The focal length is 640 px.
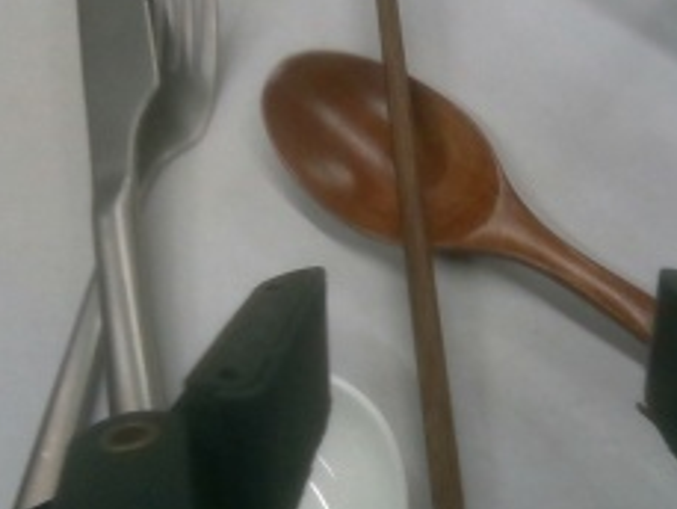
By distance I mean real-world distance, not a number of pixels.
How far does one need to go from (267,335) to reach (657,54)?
14.6 cm

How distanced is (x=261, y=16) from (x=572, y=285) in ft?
0.389

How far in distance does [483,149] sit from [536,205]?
2.2 centimetres

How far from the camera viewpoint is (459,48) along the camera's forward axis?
18.0cm

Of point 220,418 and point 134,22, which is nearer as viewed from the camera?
point 220,418

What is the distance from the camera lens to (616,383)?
0.146 meters

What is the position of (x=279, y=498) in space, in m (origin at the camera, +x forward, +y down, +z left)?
(0.075, 0.028, 0.007)

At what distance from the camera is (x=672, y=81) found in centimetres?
16.5

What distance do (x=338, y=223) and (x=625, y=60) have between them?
0.299 feet

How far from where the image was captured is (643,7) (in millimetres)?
174

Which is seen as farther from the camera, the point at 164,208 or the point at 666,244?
the point at 164,208

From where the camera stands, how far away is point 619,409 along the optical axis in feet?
0.473

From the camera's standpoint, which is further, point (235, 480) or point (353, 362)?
point (353, 362)

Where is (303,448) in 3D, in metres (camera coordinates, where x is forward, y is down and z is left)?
(0.086, 0.026, 0.004)

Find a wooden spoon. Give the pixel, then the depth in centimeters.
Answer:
(344,140), 15.6 centimeters

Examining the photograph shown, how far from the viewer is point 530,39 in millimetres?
177

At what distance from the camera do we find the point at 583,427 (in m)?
0.145

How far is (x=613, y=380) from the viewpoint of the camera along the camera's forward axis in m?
0.146
